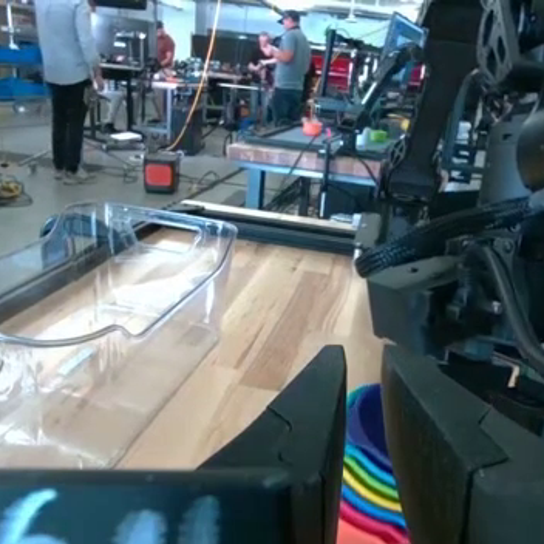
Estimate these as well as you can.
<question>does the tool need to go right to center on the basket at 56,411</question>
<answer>no</answer>
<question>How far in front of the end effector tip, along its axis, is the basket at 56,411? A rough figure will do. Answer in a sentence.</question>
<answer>Along the tool axis, the basket at 56,411 sits beyond the tool tip by 21 centimeters.</answer>
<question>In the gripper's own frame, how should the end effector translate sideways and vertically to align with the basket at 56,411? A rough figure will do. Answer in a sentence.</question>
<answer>To line the gripper up with the basket at 56,411 in its own frame, it should move 20 centimeters to the left and 16 centimeters down.</answer>
